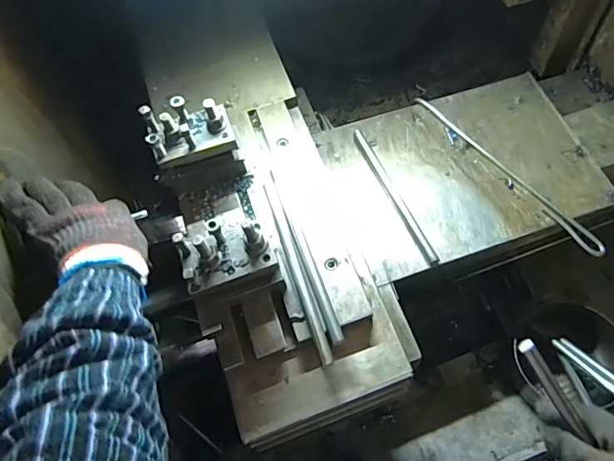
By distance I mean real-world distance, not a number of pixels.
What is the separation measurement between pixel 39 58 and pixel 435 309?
0.829 meters

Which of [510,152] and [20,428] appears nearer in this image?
[20,428]

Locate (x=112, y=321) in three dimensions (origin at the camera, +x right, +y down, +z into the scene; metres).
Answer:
(-0.142, 0.067, 0.373)

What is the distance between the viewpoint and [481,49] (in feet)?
3.649

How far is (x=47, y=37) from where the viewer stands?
87.7cm

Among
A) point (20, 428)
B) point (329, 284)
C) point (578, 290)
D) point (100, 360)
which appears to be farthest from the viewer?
point (578, 290)

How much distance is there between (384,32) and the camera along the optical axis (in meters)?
1.114

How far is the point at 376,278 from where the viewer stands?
671 mm

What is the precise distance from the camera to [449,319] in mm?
913

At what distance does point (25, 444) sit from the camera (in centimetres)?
27.8

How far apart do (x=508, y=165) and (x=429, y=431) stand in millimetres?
460

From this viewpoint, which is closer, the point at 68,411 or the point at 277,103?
the point at 68,411

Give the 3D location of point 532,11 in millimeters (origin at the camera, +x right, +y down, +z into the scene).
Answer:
(479, -464, 992)

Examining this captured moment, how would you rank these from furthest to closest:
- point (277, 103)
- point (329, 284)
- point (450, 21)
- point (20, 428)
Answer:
point (450, 21), point (277, 103), point (329, 284), point (20, 428)

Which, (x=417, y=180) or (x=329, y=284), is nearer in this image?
(x=329, y=284)

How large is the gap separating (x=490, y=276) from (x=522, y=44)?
0.561 m

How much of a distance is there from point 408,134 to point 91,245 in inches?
20.54

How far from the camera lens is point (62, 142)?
0.768 meters

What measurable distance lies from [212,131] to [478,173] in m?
0.411

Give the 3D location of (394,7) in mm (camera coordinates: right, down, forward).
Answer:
(198, -500, 1083)

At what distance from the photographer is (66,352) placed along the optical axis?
33.6 cm

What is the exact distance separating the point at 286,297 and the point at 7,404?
309mm

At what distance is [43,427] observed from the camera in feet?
0.934
